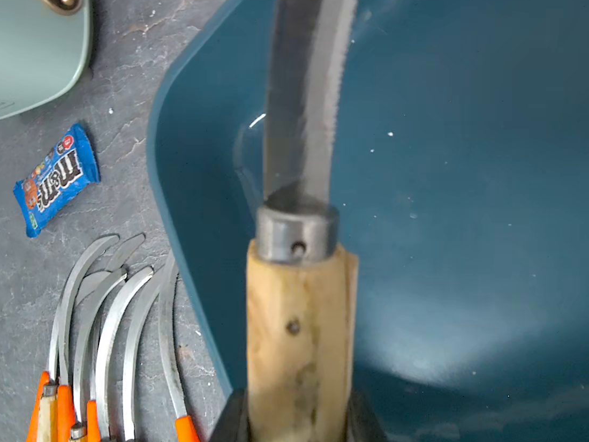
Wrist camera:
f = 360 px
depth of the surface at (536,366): 175 mm.
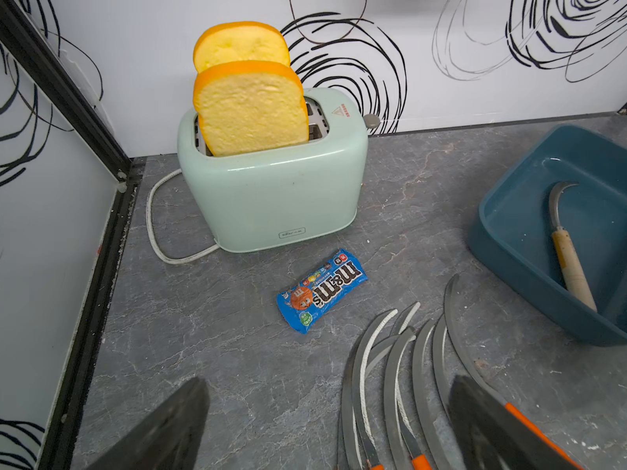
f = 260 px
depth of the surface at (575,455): 277 mm.
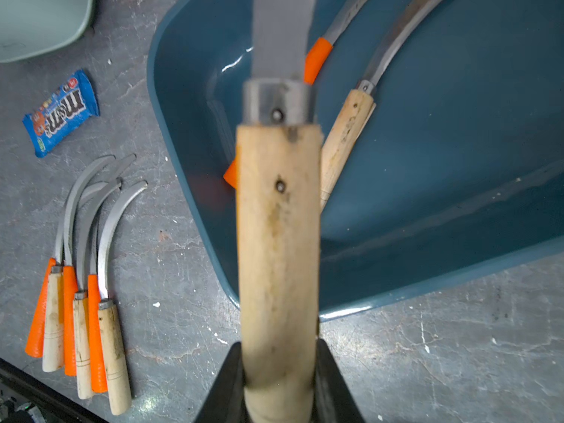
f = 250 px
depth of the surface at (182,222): 294 mm.
